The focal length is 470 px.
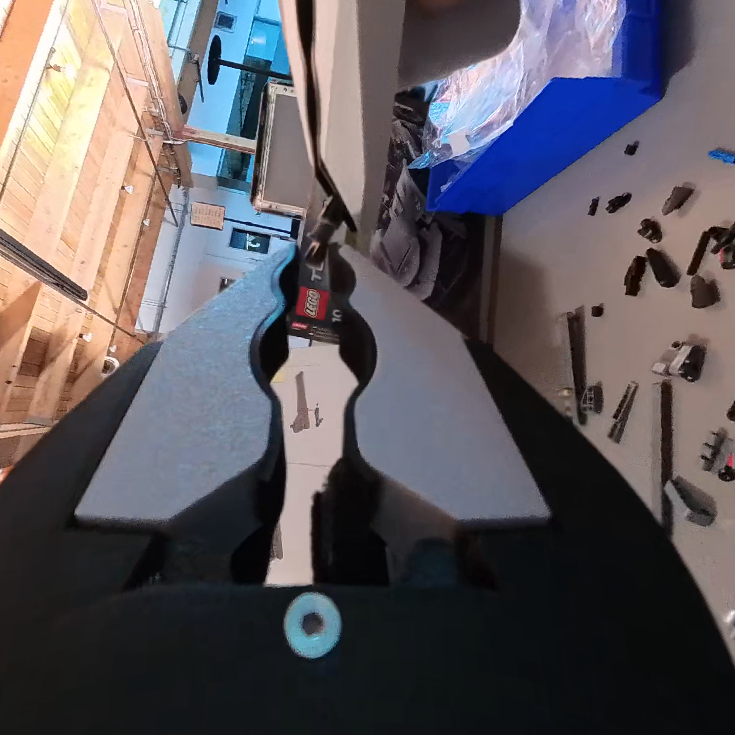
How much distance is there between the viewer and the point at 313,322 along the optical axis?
60.3 centimetres

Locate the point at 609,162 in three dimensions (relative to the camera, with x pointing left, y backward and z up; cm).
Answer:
(-22.5, -45.1, 20.0)

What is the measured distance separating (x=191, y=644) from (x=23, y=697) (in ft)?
0.051

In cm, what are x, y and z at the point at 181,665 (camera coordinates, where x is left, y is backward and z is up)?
(1.9, -4.9, -2.8)

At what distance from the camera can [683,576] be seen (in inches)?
2.61

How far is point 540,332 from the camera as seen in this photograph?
1.727 feet

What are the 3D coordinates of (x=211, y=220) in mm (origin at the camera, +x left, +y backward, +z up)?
(1591, -4391, 1503)

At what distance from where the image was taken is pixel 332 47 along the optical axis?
105mm

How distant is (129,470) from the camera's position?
0.226ft

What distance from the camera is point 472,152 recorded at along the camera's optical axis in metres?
0.511

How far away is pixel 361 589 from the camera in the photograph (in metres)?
0.057

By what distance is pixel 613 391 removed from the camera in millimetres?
420

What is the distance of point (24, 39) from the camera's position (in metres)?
3.054
